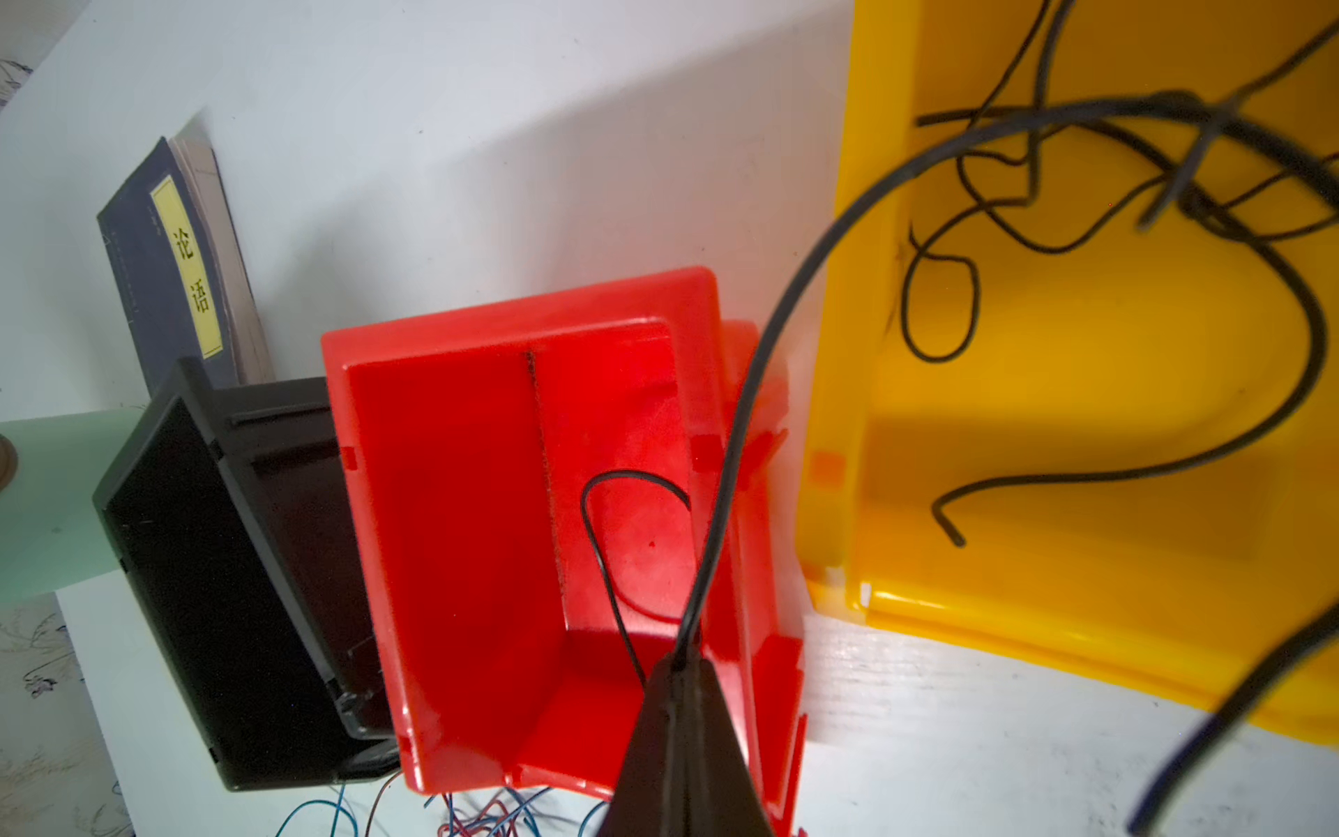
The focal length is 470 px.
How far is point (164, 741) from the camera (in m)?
0.429
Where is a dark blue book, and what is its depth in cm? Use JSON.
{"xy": [164, 222], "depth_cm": 27.2}
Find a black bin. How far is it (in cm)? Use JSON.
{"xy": [206, 582], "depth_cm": 22.5}
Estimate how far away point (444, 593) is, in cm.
16.0
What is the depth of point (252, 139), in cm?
25.0
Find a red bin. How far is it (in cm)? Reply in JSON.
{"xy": [495, 402], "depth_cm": 18.1}
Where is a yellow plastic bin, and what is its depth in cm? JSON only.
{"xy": [1137, 350], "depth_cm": 12.6}
